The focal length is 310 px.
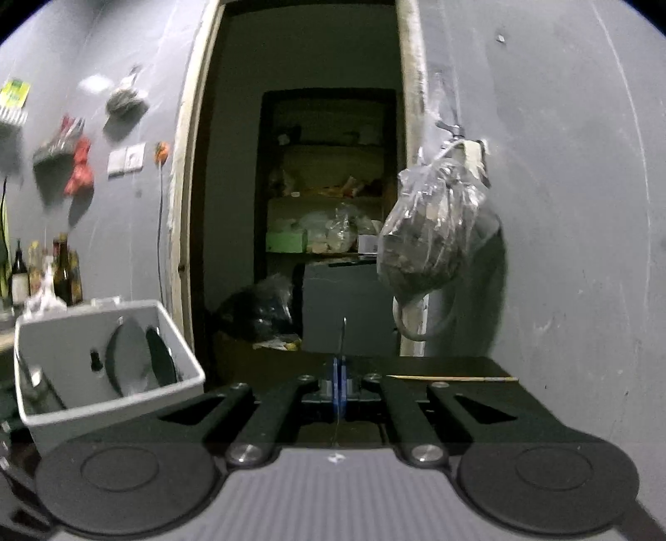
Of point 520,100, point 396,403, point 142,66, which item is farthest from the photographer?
point 142,66

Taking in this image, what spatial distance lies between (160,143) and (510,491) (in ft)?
3.691

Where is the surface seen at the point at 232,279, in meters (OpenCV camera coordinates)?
(-0.722, -0.068, 2.034)

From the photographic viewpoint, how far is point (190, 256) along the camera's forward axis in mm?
931

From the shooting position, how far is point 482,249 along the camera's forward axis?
66.1 cm

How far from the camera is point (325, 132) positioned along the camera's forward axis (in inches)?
78.99

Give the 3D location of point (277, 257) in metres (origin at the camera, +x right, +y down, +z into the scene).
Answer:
(-0.419, -0.223, 2.093)

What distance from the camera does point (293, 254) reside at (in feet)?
6.842

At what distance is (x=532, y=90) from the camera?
0.366 metres

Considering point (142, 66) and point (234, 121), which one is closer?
point (142, 66)

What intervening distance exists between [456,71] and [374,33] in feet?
4.958

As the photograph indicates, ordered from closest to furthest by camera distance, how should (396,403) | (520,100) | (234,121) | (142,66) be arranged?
1. (396,403)
2. (520,100)
3. (142,66)
4. (234,121)

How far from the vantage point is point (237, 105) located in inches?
74.33

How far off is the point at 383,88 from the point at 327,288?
1.572 m

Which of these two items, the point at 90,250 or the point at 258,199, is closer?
the point at 90,250

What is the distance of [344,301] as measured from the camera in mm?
1243

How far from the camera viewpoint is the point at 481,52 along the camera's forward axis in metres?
0.517

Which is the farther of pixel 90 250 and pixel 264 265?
pixel 264 265

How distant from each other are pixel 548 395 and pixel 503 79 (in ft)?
1.957

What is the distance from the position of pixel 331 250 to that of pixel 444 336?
4.595 ft

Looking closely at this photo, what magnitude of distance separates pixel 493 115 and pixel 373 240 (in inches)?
58.69

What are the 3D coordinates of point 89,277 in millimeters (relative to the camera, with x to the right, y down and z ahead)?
(-945, -46, 893)

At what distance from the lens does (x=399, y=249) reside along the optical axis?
0.542 m
